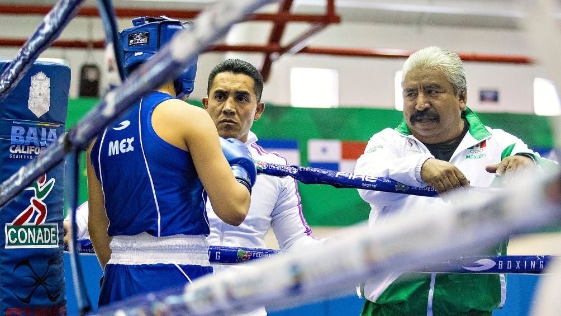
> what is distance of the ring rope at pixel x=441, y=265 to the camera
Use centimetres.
316.0 cm
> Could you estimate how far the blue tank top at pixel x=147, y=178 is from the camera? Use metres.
2.568 m
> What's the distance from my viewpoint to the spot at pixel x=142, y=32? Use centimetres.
266.7 cm
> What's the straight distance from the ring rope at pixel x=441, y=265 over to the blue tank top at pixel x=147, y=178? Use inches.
43.5 in
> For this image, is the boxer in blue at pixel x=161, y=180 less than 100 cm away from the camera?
nope
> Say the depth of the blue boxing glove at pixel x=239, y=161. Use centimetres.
266.6 cm
